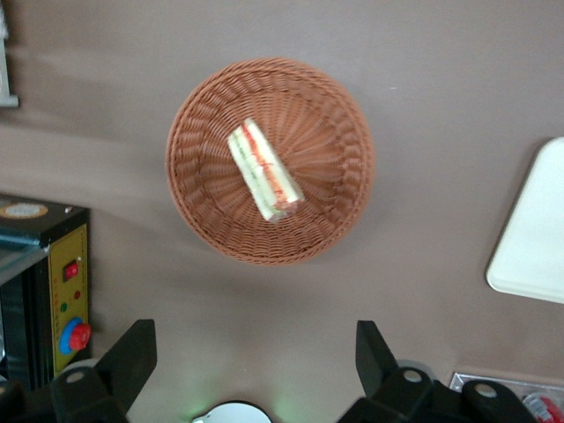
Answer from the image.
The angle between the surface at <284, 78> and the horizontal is 63 deg.
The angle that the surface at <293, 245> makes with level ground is 57 deg.
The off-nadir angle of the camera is 18 deg.
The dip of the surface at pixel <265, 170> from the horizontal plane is 40 deg.
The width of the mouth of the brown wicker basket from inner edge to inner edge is 27.4 centimeters.
